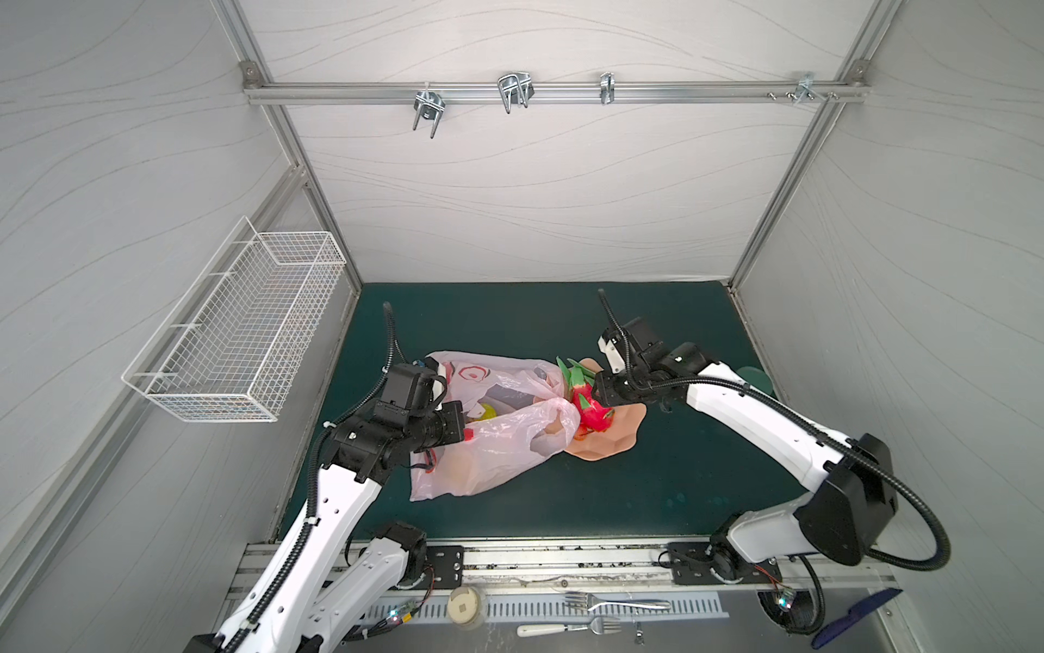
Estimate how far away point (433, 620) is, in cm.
70.3
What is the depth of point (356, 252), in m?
1.192
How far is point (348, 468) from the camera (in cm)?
46.2
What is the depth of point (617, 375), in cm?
73.1
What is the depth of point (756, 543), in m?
0.603
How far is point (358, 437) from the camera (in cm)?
48.3
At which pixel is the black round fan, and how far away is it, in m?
(792, 609), 0.734 m
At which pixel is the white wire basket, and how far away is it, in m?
(259, 305), 0.759 m
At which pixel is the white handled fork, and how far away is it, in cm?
(601, 625), 69.9 cm
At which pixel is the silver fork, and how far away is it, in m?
(591, 602), 0.699 m
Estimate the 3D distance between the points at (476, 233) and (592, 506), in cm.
75.8
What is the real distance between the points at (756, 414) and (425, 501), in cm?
65.3
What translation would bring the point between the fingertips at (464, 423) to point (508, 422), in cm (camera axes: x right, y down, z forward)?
8.3, -0.9, -2.9
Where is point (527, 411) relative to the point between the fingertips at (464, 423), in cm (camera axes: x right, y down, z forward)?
11.8, -2.9, -2.8
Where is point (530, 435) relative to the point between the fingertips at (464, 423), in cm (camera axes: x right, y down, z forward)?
12.4, 1.0, -4.1
